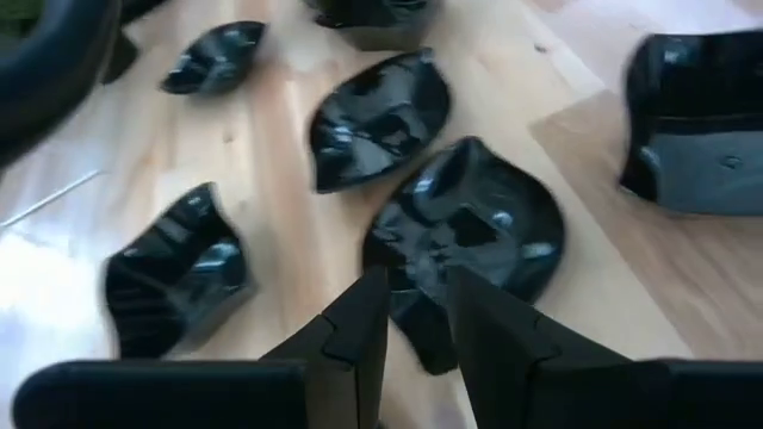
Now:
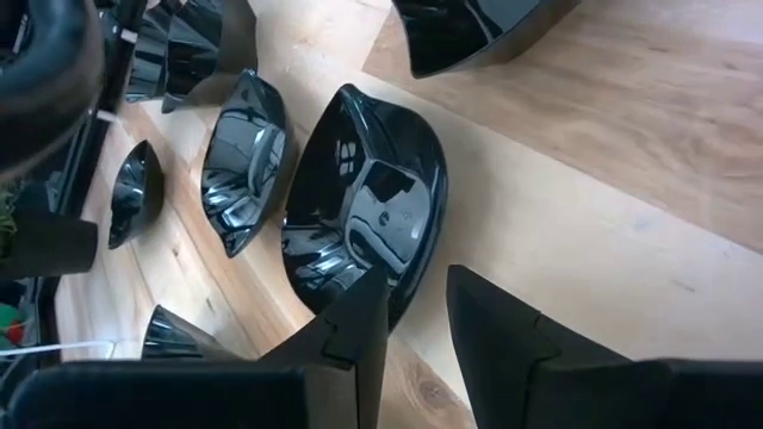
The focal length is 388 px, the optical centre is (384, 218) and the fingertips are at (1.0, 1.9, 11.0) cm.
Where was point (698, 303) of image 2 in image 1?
out of view
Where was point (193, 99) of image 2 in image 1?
[343, 32]
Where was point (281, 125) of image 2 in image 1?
[429, 117]
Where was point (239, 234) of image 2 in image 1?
[340, 181]
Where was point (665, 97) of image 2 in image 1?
out of view
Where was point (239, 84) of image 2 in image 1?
[409, 56]
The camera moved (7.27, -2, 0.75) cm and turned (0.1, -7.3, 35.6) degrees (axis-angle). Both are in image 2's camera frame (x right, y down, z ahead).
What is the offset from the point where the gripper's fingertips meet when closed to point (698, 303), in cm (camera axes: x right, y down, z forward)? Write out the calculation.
Match in image 1: out of view, so can't triangulate
Depth ≈ 10.1 cm
Right of the camera ≈ 8.3 cm
Down from the camera ≈ 2.3 cm
Offset = (right, down, depth) − fingertips = (8.3, 2.3, 10.1) − (1.0, 1.9, 11.0) = (7.3, 0.4, -0.9) cm
Is that point where the fingertips would close? no
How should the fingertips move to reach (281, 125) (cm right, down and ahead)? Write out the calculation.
Match in image 1: (429, 117)
Lens distortion: small
Corrected for the turn = (429, 117) rotated by (-0.1, 7.3, -35.6) degrees = (408, 94)
Shift in x = 408 − 281 = 127 px
Pixels from centre = 408 − 384 = 24 px
Depth = (focal length × move right − pixels from centre × move ahead) / shift = (388 × 7.27 − 24 × 0.75) / 127 = (2820.76 − 18) / 127 = 2802.76 / 127 = 22.1 cm
Right of the camera = (x − centre x) × depth / focal length = (281 − 384) × 22.1 / 388 = -5.9 cm
Down from the camera = (y − centre y) × depth / focal length = (125 − 218) × 22.1 / 388 = -5.3 cm
Offset = (right, down, depth) − fingertips = (-5.9, -5.3, 22.1) − (1.0, 1.9, 11.0) = (-6.9, -7.2, 11.1) cm
Is that point where the fingertips would close? no
